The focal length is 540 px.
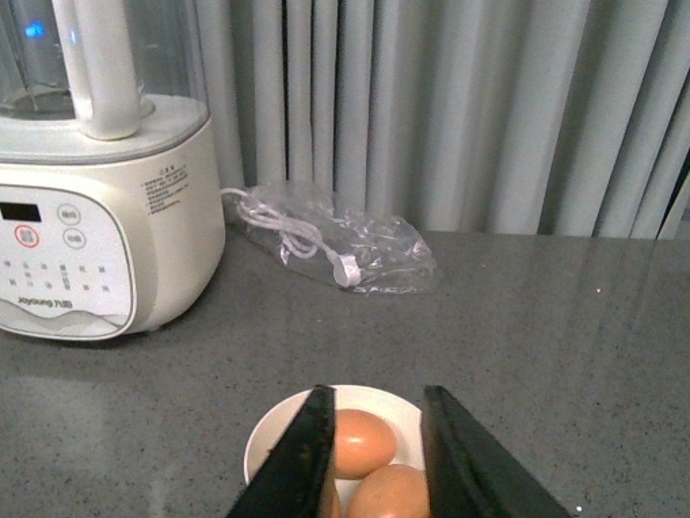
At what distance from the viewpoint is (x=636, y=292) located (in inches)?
22.53

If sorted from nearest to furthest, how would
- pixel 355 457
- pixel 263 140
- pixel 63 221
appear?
pixel 355 457, pixel 63 221, pixel 263 140

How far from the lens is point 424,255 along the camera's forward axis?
562 mm

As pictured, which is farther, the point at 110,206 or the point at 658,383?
the point at 658,383

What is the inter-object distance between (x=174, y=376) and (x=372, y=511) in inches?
8.50

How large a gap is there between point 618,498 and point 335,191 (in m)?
0.447

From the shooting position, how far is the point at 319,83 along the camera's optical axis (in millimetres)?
594

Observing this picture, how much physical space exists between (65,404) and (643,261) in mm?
613

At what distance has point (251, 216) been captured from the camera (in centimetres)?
63.5

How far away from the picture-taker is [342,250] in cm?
56.5

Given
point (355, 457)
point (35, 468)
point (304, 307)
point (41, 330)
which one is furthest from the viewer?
point (304, 307)

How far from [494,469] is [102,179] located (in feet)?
1.200

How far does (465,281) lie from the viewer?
0.580m

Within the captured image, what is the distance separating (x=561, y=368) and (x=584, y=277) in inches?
6.84

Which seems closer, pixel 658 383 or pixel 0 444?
pixel 0 444

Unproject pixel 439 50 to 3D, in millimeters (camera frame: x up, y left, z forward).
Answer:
(228, -103, 603)

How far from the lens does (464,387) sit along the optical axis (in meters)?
0.431

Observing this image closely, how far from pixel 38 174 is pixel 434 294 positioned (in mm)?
368

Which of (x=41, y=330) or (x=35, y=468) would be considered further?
(x=41, y=330)

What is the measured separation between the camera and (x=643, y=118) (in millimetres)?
616

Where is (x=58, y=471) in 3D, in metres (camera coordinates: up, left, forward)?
(-0.140, 0.189, 0.342)

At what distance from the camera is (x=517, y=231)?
0.698 metres

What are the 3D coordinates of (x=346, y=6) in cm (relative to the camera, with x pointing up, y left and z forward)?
(25.6, -0.1, 55.5)
